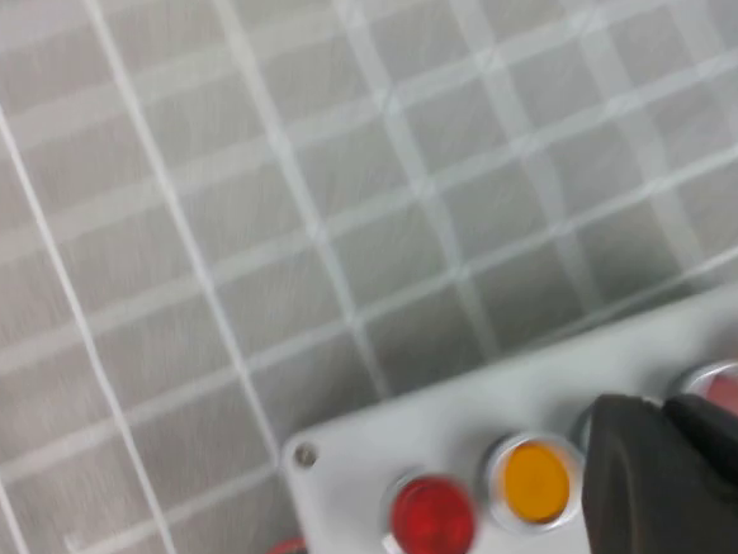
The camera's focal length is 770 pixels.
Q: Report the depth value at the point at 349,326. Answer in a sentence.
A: The point at 349,326 lies at roughly 32.5 cm from the camera.
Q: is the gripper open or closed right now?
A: looks closed or nearly closed
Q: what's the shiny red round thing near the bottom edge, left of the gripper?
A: It looks like a red push button or indicator light mounted on a pale panel.
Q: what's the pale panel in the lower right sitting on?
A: a grey surface with white grid lines
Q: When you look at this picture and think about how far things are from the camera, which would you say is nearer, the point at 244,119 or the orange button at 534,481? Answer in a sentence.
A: Between the point at 244,119 and the orange button at 534,481, the one more in the foreground is the orange button at 534,481.
